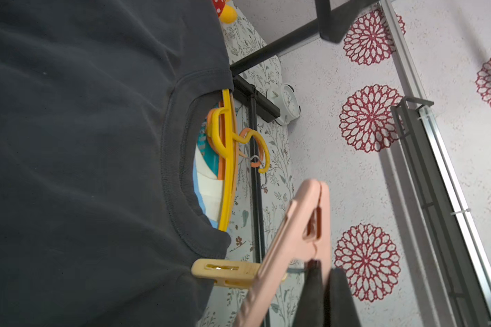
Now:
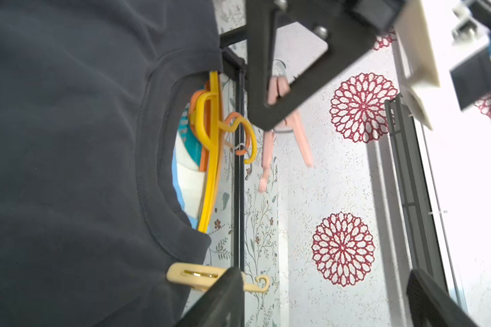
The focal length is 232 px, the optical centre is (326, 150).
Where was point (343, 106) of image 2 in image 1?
[352, 119]
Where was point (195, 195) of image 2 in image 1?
[214, 201]
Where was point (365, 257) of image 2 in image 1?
[391, 268]
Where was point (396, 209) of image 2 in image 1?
[417, 214]
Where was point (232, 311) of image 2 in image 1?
on the gripper
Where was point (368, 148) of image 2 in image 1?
[381, 157]
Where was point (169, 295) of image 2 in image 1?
[194, 285]
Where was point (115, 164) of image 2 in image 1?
[143, 163]
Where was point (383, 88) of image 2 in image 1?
[389, 97]
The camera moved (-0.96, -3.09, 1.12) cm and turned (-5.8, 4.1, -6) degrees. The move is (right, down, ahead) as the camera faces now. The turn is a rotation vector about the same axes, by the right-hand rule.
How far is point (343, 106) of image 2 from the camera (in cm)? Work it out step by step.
In image 1: (352, 119)
Lens distortion: small
With the camera's turn undone = (352, 119) rotated by (5.8, -4.1, 6) degrees = (340, 97)
Disparity in y = 97 − 106 = -9 px, too small to triangulate
Estimated depth ≈ 70.7 cm
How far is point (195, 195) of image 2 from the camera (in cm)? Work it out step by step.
In image 1: (214, 201)
Lens distortion: small
With the camera's turn undone = (214, 201) rotated by (5.8, -4.1, 6) degrees = (191, 165)
Disparity in y = 165 − 195 = -30 px
Pixels from centre = 165 − 150 = 15 px
Depth = (focal length × move down − pixels from centre × move ahead) ÷ disparity = (232 × (-3.09) − 15 × 1.12) ÷ (-30) = (-716.88 − 16.8) ÷ (-30) = -733.68 ÷ (-30) = 24.5 cm
